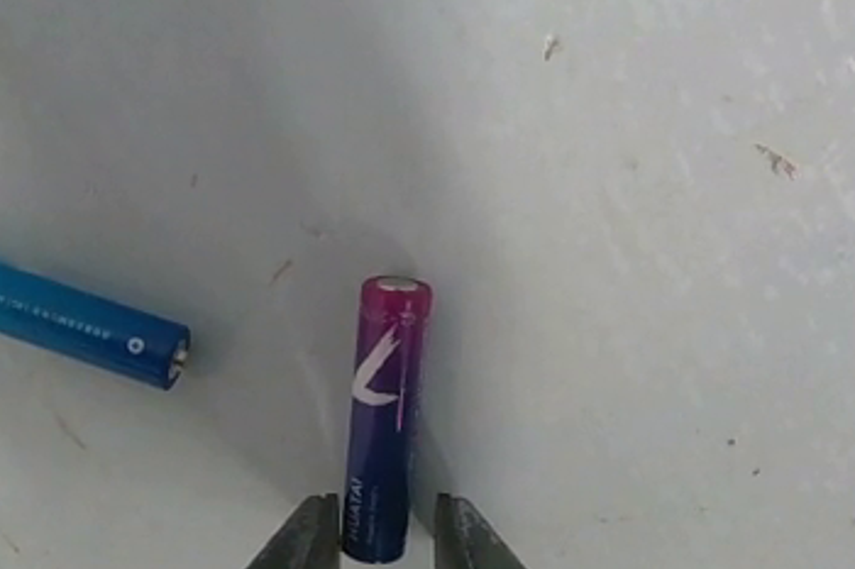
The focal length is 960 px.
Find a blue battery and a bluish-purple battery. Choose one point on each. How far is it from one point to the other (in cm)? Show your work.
Blue battery: at (45, 311), depth ≈ 14.0 cm
Bluish-purple battery: at (379, 421), depth ≈ 13.9 cm
Gap in the image plane ≈ 5.2 cm
Depth gap = 14.0 - 13.9 = 0.1 cm
Total distance = sqrt(gap in the image plane^2 + depth gap^2) = sqrt(5.2^2 + 0.1^2) = 5.2 cm
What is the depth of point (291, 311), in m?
0.145
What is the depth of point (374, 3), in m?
0.128
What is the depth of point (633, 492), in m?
0.148
